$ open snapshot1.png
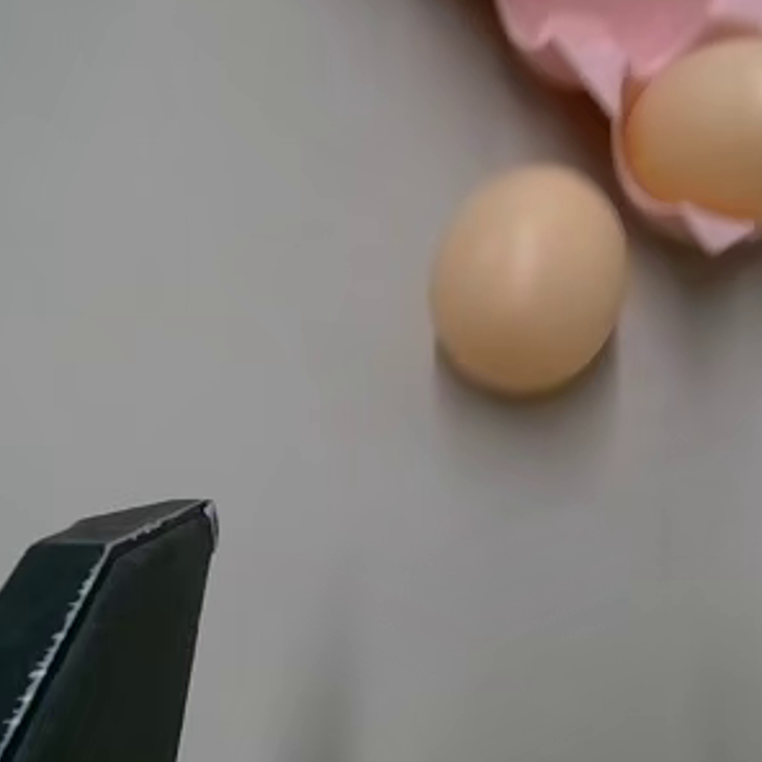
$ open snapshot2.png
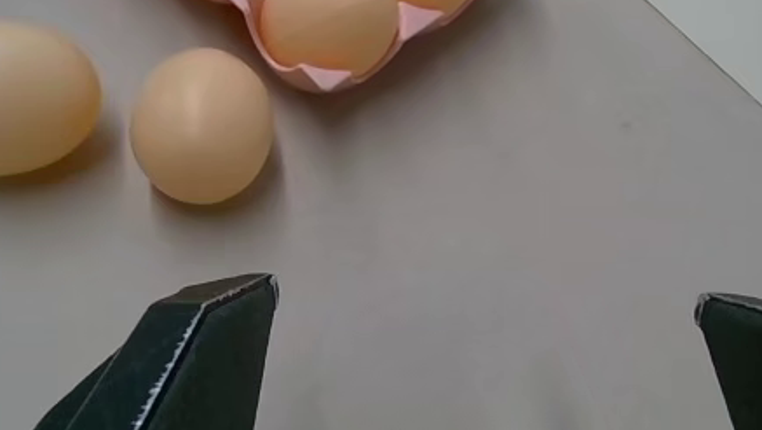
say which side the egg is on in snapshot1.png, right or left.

right

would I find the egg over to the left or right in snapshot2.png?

left

